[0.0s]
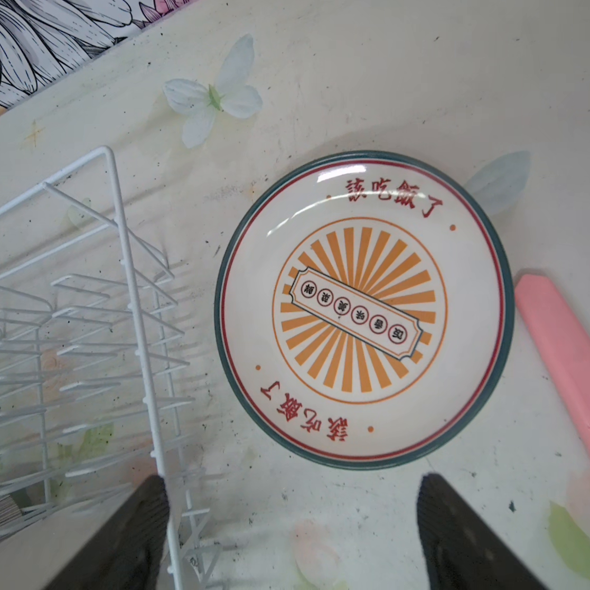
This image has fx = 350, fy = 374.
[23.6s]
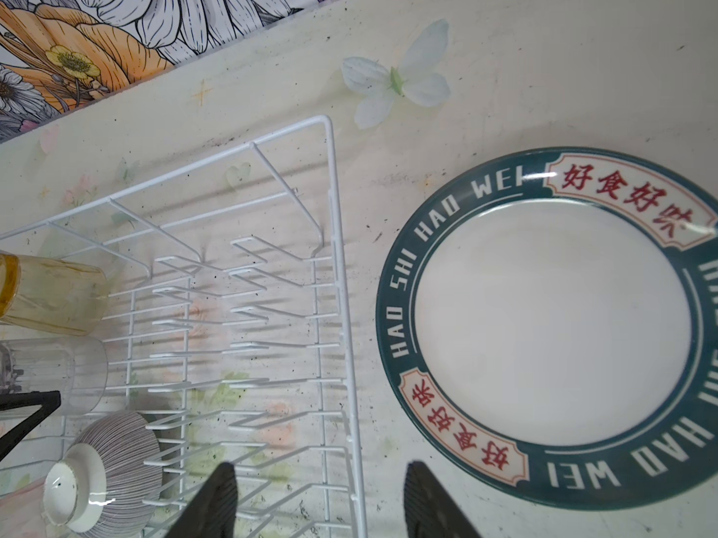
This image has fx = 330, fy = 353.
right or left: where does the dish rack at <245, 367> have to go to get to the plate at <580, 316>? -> right
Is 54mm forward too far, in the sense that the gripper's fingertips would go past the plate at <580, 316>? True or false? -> false
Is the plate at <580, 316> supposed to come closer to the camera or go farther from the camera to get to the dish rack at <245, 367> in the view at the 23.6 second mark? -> farther
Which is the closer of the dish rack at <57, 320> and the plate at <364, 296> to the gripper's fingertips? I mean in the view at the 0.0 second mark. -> the plate
